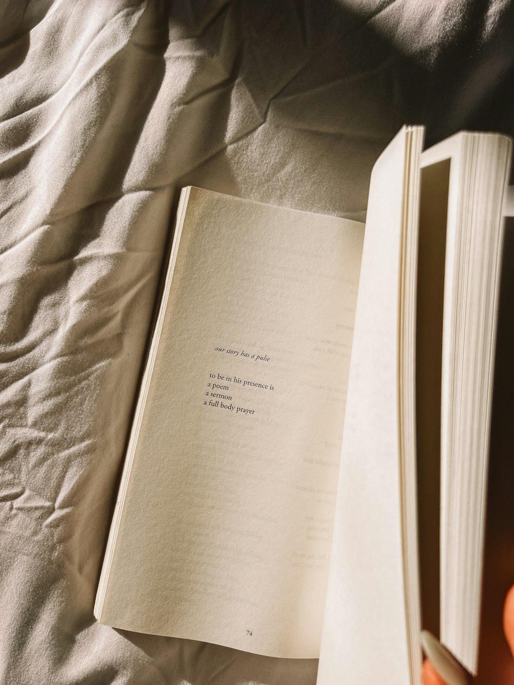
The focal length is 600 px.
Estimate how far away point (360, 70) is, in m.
0.281
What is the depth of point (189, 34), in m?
0.277
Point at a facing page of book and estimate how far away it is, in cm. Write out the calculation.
Position in the image: (238, 431)
Opposite edges: (207, 640), (273, 208)
Size in the image = sqrt((273 - 207)**2 + (640 - 208)**2) = 437 px
Real size ~ 19.8 cm
Distance from the camera = focal length * real size / size in the image = 600 * 19.8 / 437 = 27.2 cm
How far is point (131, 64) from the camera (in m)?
0.278
